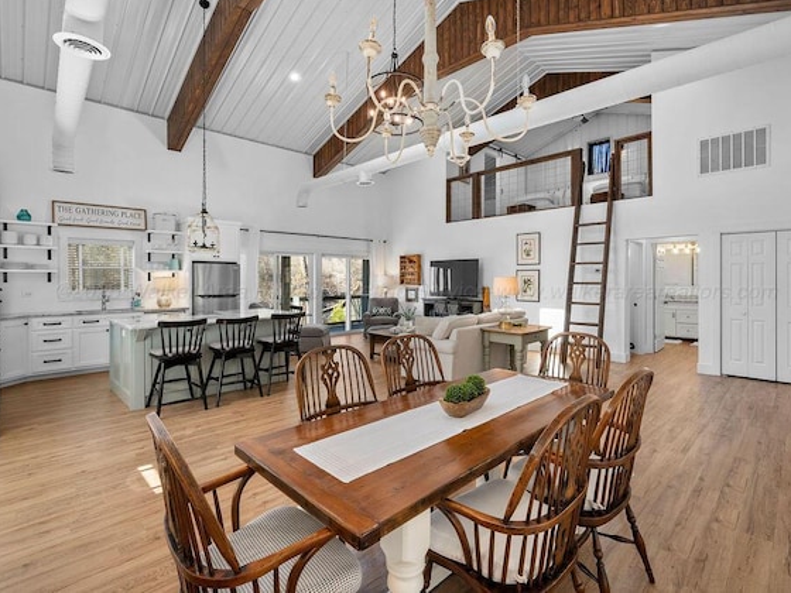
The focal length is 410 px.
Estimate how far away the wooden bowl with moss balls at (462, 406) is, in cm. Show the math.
Edge pixels: (440, 405), (489, 394)
Physical size ≈ 21.9 cm
Size in the image = √((489 − 440)² + (405 − 394)²) = 50 px
Distance from the camera = focal length × physical size / size in the image = 410 × 21.9 / 50 = 179.6 cm
